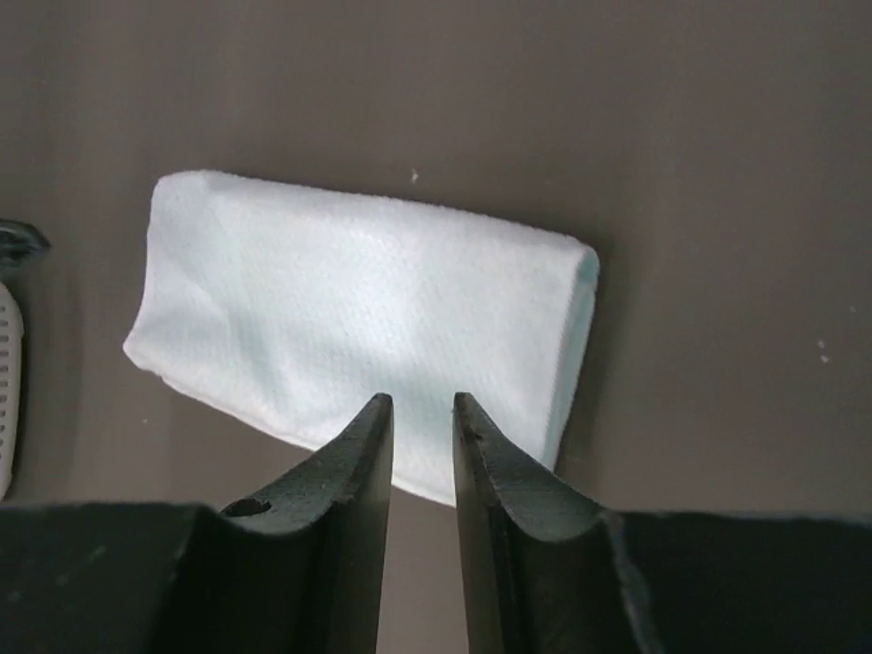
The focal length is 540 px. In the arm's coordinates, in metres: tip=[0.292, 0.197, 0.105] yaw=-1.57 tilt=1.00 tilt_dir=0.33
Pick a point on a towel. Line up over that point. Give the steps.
Towel: at (297, 303)
Going straight down, the gripper lands at: (508, 390)
Gap right in the image ≈ -0.109 m
Gap up in the image ≈ 0.041 m
Image right, in the arm's axes = (cos(yaw), sin(yaw)) = (cos(-1.57), sin(-1.57)) = (0.001, -1.000)
Image up, in the arm's axes = (-sin(yaw), cos(yaw)) = (1.000, 0.001)
Move = gap right × image right + gap up × image up = -0.109 × (0.001, -1.000) + 0.041 × (1.000, 0.001) = (0.041, 0.109) m
Goal = tip + move = (0.292, 0.197) + (0.041, 0.109) = (0.333, 0.306) m
Distance to move = √(0.041² + 0.109²) = 0.116 m
Lined up already (within 0.02 m)? 0.116 ≥ 0.02, so no
